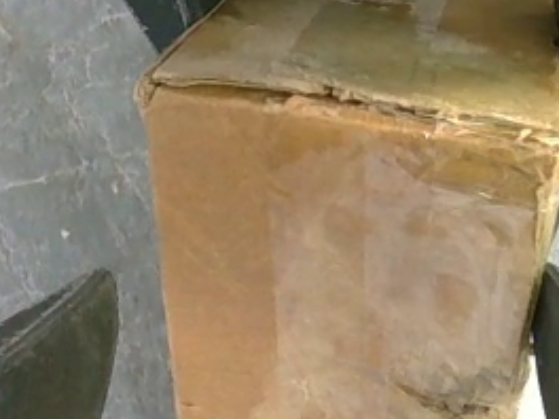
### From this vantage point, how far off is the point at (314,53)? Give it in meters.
Approximately 0.144 meters.

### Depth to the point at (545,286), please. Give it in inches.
Approximately 5.5 inches.

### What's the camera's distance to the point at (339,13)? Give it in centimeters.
Approximately 16.0 centimeters.

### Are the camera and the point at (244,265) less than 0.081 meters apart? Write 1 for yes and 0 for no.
0

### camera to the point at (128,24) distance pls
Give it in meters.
Approximately 0.331 meters.

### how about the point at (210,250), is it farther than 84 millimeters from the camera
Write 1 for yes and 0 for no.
1

